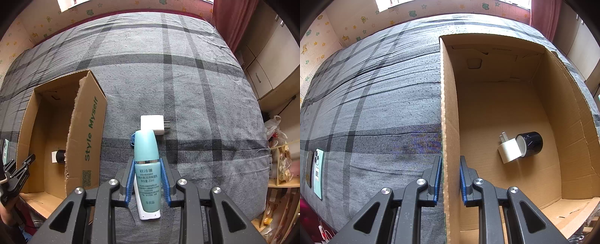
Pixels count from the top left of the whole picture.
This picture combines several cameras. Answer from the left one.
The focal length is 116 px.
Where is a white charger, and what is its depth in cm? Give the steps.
Position in the image: (153, 124)
Edges: (155, 114), (155, 135)
Size in pixels = 135 − 114 = 21 px
Real size ≈ 4.6 cm
Depth = focal length × real size ÷ size in pixels = 116 × 4.6 ÷ 21 = 25.4 cm
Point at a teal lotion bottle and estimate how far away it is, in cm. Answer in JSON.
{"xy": [147, 172], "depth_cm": 10.0}
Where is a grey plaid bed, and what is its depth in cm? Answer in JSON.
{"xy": [206, 113], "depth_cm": 27.6}
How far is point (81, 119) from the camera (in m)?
0.169
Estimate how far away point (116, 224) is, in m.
0.197
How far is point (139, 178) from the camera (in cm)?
10.1
